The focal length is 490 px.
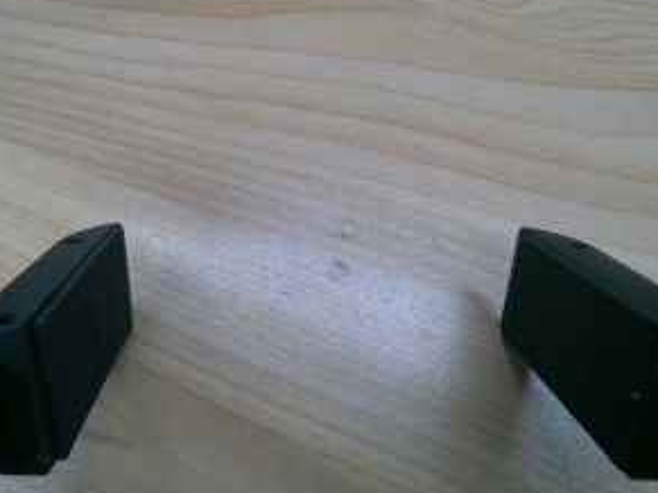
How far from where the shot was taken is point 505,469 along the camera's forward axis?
9.3cm

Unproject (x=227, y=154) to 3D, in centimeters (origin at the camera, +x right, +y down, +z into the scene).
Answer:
(-2.5, -2.2, 11.7)

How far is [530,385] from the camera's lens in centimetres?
10.1

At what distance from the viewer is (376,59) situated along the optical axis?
135 mm

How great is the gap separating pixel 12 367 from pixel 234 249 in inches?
2.16

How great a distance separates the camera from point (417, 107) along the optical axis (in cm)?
12.9

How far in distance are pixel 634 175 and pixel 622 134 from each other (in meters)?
0.01

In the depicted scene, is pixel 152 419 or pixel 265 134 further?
pixel 265 134

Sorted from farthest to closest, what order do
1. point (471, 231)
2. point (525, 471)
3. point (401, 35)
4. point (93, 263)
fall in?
point (401, 35) → point (471, 231) → point (525, 471) → point (93, 263)

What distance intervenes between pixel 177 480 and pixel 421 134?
9.5 cm

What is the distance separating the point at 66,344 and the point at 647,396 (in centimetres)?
7.7

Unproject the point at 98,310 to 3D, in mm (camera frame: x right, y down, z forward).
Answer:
(-36, 10, 73)

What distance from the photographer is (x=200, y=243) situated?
106mm

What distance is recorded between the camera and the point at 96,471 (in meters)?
0.08

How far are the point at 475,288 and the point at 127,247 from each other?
0.08 metres

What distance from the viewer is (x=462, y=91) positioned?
13.3cm

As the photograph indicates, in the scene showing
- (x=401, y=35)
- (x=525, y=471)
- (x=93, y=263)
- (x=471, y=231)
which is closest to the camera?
(x=93, y=263)

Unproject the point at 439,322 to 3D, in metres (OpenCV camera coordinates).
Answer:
(0.022, 0.016, 0.104)

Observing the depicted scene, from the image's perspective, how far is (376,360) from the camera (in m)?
0.10

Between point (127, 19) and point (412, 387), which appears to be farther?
point (127, 19)

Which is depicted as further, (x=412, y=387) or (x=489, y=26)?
(x=489, y=26)

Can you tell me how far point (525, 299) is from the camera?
0.288ft

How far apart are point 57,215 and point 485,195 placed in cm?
9.9
